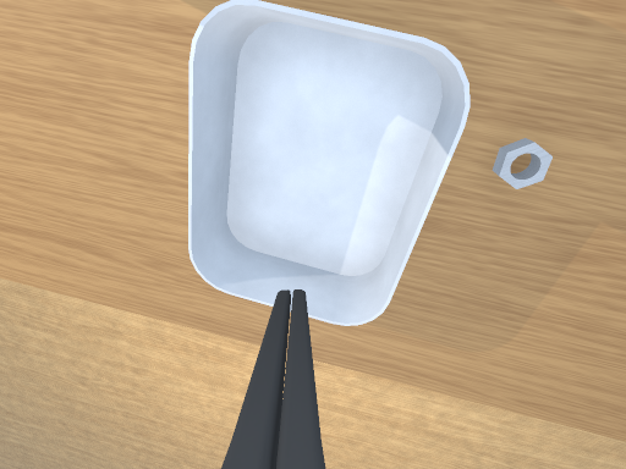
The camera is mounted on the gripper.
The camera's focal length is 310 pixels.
Operator: Quick check: fingertips to the nut, along the approach axis, how far?
A: 94 millimeters B: 148 millimeters
Robot: B
Operator: What depth would a depth sensor at the camera report for pixel (576, 249)?
A: 279 millimeters B: 155 millimeters
Robot: A
Operator: Should the TCP slide left or right to align with the nut?
A: left B: right
Robot: B
